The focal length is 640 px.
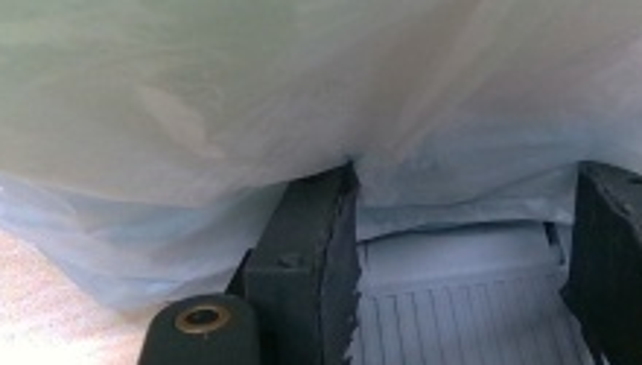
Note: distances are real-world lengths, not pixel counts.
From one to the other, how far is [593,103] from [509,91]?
16 millimetres

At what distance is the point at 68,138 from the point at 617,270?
7.3 centimetres

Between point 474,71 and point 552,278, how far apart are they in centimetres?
4.4

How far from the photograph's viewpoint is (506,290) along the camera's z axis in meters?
0.104

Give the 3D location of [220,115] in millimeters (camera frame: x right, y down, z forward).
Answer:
(-13, -9, 85)

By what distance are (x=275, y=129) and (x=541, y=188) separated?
46mm

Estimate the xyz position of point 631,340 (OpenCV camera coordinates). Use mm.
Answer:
(40, 20, 77)

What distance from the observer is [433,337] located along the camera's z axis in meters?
0.099

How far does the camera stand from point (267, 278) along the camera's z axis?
0.074 meters

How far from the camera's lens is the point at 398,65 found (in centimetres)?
8.0

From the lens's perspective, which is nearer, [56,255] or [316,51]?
[316,51]

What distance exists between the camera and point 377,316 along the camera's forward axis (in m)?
0.102

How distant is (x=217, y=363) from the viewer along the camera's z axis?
6.5cm

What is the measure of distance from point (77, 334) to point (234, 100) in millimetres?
61

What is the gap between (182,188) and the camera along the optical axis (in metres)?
0.094

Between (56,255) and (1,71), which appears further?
(56,255)

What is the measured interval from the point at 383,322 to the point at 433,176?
0.025 meters

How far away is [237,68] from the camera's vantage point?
3.08 inches

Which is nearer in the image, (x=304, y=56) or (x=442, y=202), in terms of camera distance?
(x=304, y=56)

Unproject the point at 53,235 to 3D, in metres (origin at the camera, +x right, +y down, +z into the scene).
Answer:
(-0.038, 0.008, 0.098)

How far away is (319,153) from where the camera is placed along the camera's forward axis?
0.094m
